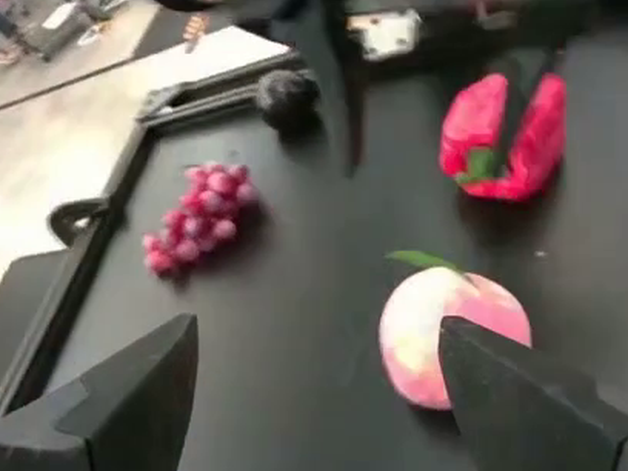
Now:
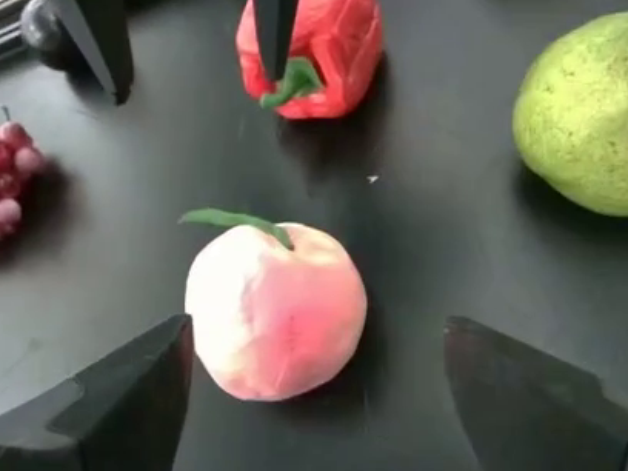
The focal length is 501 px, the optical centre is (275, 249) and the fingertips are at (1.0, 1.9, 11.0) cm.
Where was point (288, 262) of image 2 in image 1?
[479, 298]
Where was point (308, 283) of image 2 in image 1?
[492, 318]
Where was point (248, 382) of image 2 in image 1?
[428, 384]
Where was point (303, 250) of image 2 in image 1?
[488, 293]
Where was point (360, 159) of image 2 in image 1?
[530, 237]
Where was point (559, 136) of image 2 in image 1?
out of view
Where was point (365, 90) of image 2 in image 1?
[542, 182]
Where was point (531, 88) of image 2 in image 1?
out of view
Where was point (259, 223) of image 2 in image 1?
[453, 268]
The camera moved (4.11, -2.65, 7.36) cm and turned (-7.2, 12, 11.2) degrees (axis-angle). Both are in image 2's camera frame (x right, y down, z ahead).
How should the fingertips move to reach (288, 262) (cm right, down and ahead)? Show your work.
Same point in image 1: (479, 298)
Lens distortion: small
Without the rotation = (479, 298) rotated by (7.2, -12, -11.2) degrees = (364, 206)
Shift in x = 364 - 288 = 76 px
Pixels from centre = 364 - 275 = 89 px
Depth = (focal length * move right - pixels from centre * move ahead) / shift = (501 * 4.11 - 89 * 7.36) / 76 = (2059.11 - 655.04) / 76 = 1404.07 / 76 = 18.5 cm
Right of the camera = (x - centre x) * depth / focal length = (288 - 275) * 18.5 / 501 = 0.5 cm
Down from the camera = (y - centre y) * depth / focal length = (262 - 249) * 18.5 / 501 = 0.5 cm
Offset = (right, down, depth) - fingertips = (0.5, 0.5, 18.5) - (1.0, 1.9, 11.0) = (-0.5, -1.4, 7.5) cm
Would the fingertips close on that exact spot? no
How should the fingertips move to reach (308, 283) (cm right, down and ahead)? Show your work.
Same point in image 1: (492, 318)
Lens distortion: small
Without the rotation = (492, 318) rotated by (7.2, -12, -11.2) degrees = (379, 222)
Shift in x = 379 - 308 = 71 px
Pixels from centre = 379 - 275 = 104 px
Depth = (focal length * move right - pixels from centre * move ahead) / shift = (501 * 4.11 - 104 * 7.36) / 71 = (2059.11 - 765.44) / 71 = 1293.67 / 71 = 18.2 cm
Right of the camera = (x - centre x) * depth / focal length = (308 - 275) * 18.2 / 501 = 1.2 cm
Down from the camera = (y - centre y) * depth / focal length = (283 - 249) * 18.2 / 501 = 1.2 cm
Offset = (right, down, depth) - fingertips = (1.2, 1.2, 18.2) - (1.0, 1.9, 11.0) = (0.2, -0.7, 7.2) cm
Would the fingertips close on that exact spot? no
